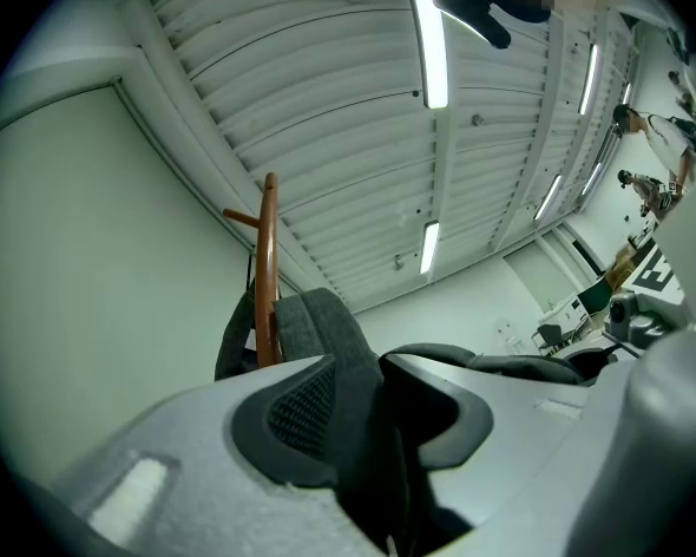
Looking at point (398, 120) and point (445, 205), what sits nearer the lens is point (398, 120).
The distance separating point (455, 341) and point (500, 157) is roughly 10.3 ft.
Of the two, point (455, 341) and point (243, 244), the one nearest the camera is point (243, 244).
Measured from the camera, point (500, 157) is 5.2 ft away.
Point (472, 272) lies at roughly 11.4 ft from the camera.
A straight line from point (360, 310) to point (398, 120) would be 10.6 ft long.
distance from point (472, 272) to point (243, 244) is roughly 13.9 ft
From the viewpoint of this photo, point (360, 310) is 12.0 ft away.
